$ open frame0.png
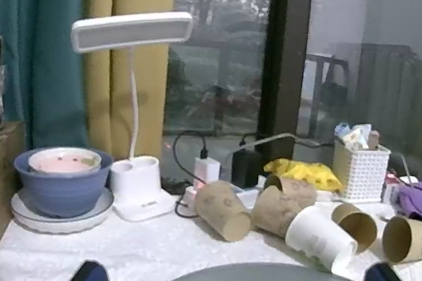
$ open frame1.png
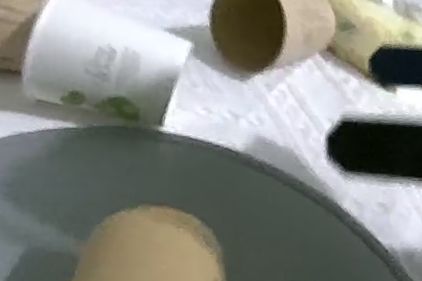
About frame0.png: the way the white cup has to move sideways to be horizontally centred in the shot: left.
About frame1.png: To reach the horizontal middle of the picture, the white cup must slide right.
